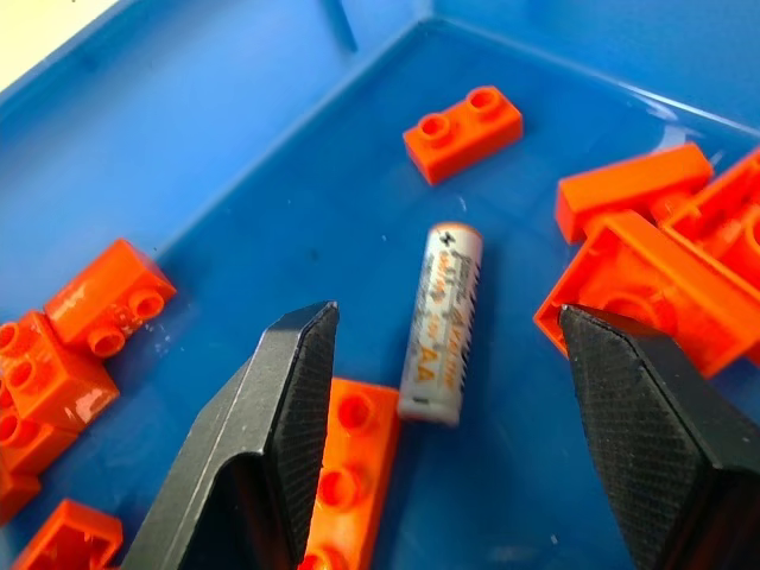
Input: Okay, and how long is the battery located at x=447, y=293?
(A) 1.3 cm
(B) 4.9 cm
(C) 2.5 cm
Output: (B)
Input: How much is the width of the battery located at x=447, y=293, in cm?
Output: 1.4 cm.
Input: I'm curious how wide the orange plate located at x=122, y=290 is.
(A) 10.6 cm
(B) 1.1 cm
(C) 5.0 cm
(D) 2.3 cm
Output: (D)
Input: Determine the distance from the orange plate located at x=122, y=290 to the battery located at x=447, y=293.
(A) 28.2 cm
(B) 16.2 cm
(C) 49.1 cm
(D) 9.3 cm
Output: (D)
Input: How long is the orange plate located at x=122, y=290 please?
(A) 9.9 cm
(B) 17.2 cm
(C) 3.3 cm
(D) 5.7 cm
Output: (C)
